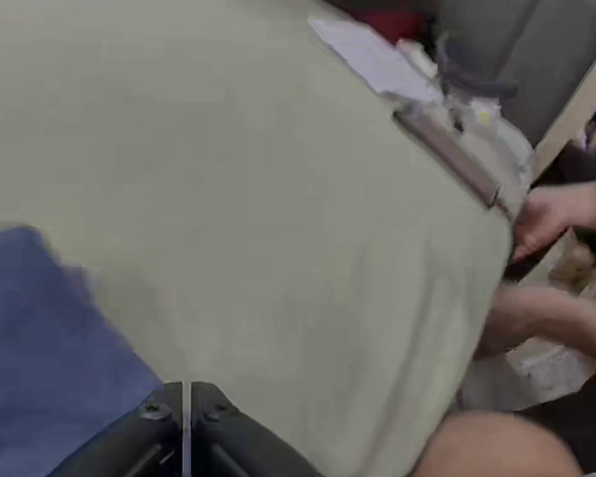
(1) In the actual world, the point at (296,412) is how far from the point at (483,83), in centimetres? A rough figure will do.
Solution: 62
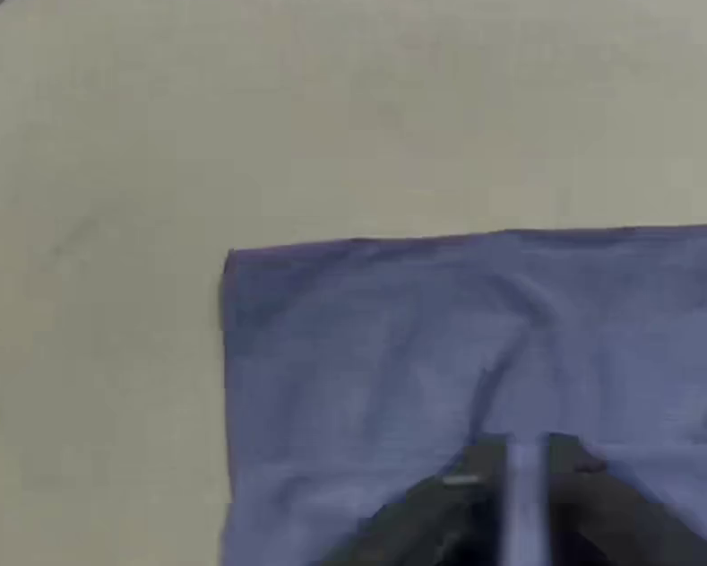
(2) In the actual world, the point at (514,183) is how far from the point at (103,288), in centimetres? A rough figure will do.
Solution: 28
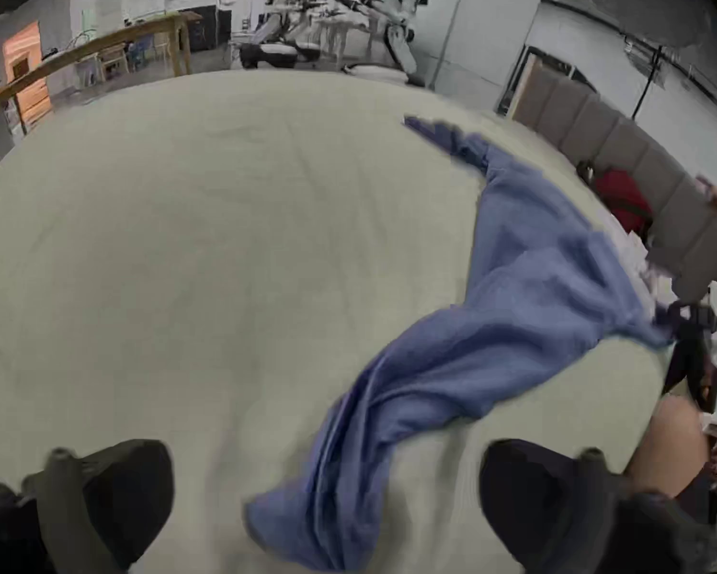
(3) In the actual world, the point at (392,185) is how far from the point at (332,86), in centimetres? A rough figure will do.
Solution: 51
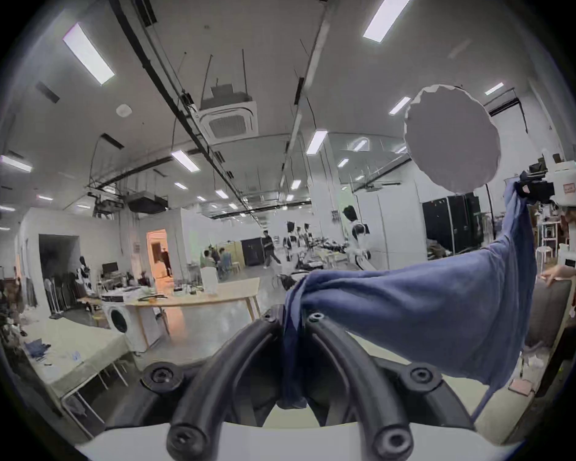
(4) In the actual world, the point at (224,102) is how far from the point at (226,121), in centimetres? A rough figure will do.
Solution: 36
